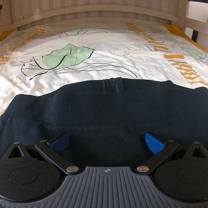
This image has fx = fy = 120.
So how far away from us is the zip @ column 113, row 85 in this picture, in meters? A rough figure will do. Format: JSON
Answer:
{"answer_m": 0.18}
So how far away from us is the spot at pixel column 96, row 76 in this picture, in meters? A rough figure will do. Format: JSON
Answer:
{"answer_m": 0.28}
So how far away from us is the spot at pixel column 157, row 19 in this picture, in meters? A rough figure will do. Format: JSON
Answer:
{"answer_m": 0.90}
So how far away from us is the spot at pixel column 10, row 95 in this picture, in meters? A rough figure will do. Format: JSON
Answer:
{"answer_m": 0.23}
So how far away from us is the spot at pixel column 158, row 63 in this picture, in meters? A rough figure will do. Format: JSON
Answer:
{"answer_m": 0.34}
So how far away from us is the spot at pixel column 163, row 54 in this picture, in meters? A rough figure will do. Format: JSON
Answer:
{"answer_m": 0.39}
